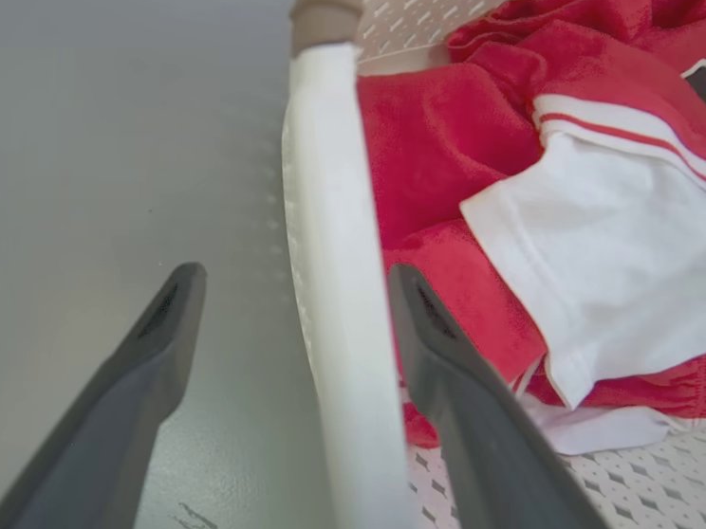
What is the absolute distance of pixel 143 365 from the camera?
0.246 ft

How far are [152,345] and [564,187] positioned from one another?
13.7 centimetres

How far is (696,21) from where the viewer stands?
20.8 centimetres

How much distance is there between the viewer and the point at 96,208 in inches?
7.62

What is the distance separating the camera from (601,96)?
16.6cm

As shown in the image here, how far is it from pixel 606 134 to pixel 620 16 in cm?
7.0

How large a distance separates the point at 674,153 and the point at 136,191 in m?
0.209

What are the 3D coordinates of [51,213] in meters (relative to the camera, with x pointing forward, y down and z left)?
(0.187, -0.023, 0.133)

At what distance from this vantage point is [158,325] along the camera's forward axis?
0.085 m

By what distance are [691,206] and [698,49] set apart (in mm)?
81

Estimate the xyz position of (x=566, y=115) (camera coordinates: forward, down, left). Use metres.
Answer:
(0.161, -0.049, -0.069)

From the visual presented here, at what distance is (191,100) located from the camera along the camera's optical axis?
0.673 feet

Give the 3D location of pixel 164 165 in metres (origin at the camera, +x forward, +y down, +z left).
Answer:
(0.203, -0.046, 0.087)

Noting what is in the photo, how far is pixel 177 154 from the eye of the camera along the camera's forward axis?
20.4cm

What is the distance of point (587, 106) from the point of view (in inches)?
6.40

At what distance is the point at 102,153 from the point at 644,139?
212mm

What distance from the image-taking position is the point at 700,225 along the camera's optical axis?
176 mm
